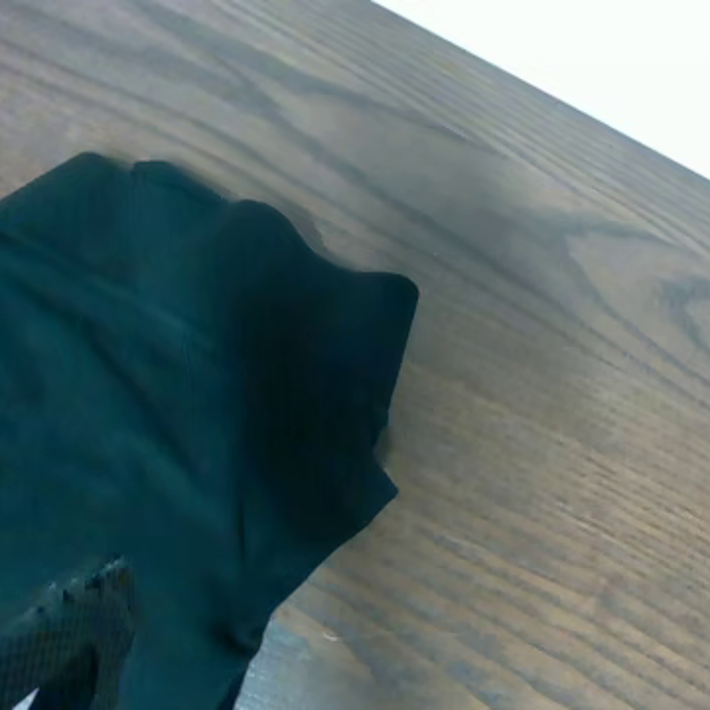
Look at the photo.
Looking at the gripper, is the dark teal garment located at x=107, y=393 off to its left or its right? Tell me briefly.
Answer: Left for the dark teal garment.
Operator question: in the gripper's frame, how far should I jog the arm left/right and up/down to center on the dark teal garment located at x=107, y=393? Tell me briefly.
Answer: Go 124 mm to the left and 46 mm down.
